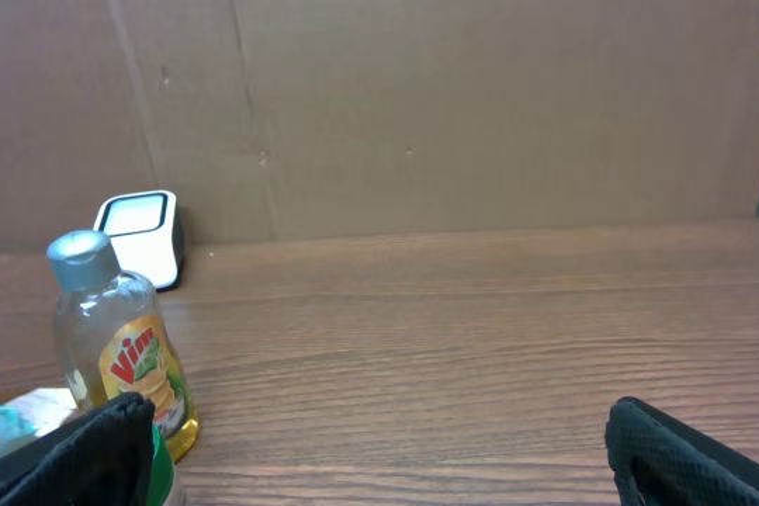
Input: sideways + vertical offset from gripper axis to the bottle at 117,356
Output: 6.3 inches left; 3.7 inches down
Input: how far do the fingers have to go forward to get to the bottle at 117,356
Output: 5.6 inches
